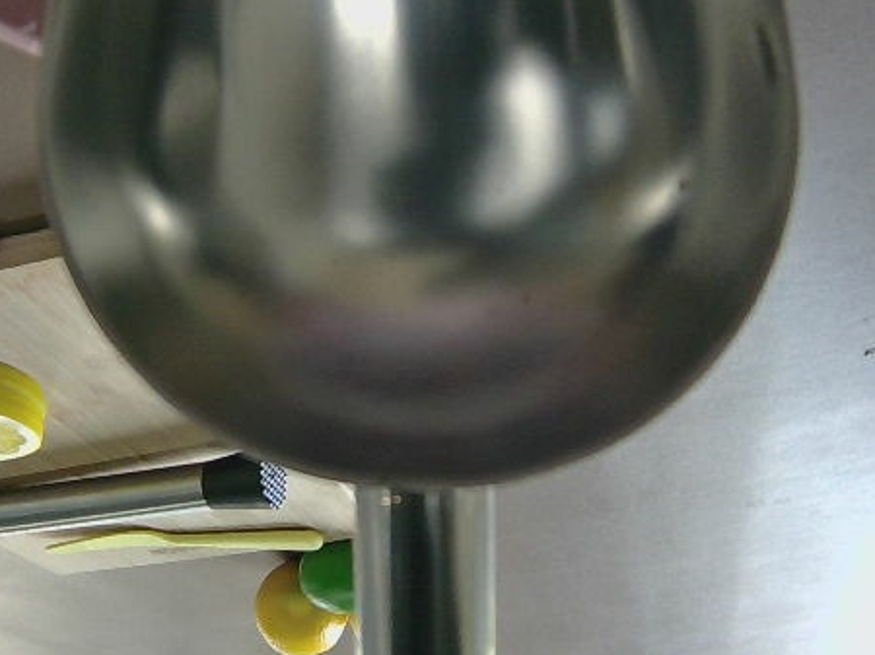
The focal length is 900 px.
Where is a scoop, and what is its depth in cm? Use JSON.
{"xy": [422, 100], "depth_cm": 8.4}
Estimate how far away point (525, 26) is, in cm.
8.4
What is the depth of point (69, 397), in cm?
41.1
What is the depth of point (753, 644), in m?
0.893
